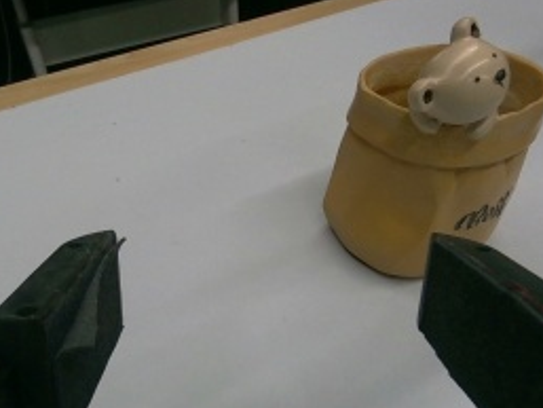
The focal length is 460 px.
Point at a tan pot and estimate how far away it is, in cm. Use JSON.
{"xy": [421, 182], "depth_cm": 17.6}
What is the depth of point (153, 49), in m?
0.48
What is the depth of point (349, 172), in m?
0.20
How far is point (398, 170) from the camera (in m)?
0.18
